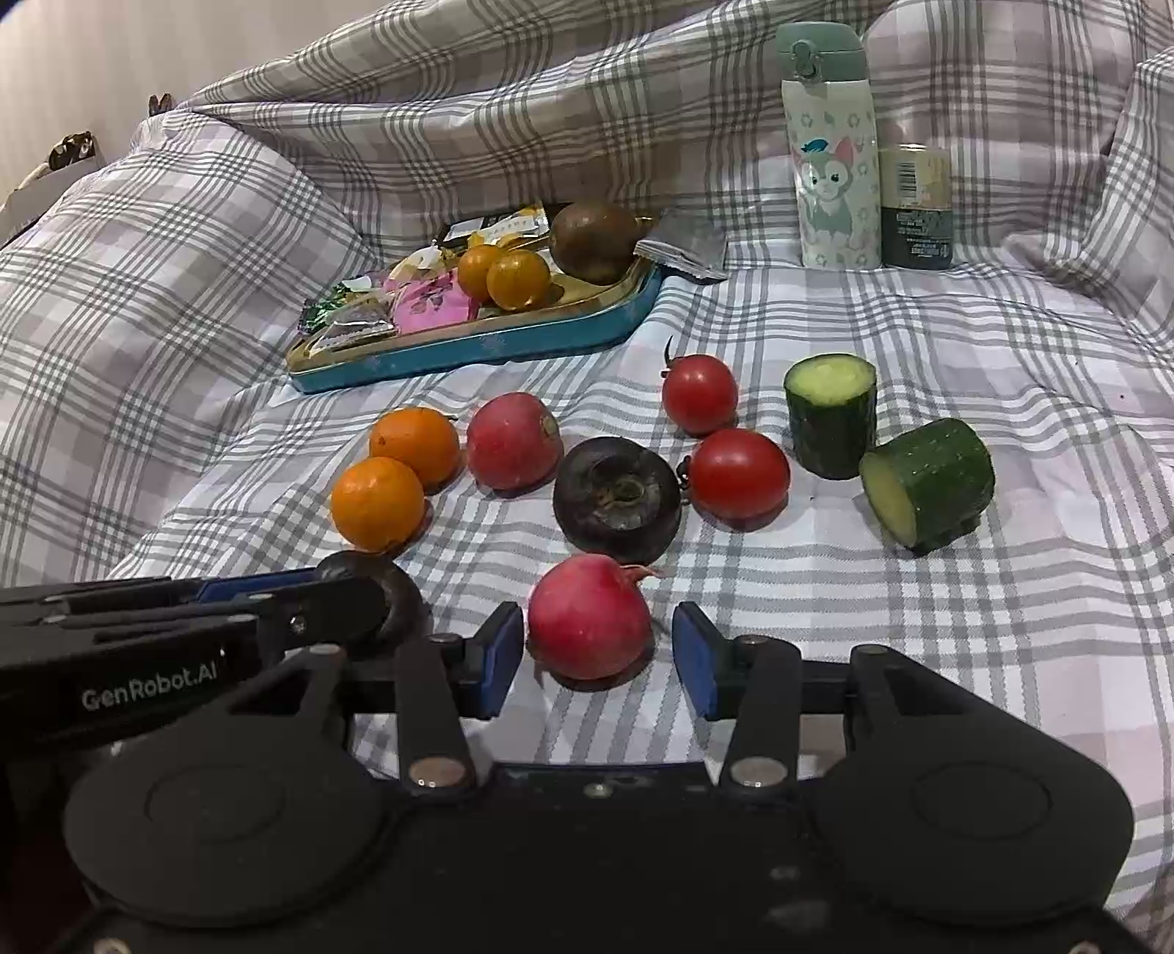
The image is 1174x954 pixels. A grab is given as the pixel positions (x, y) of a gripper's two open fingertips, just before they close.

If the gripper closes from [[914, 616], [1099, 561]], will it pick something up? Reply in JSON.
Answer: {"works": false, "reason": "misses"}

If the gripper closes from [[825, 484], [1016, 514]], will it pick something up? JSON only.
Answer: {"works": true}

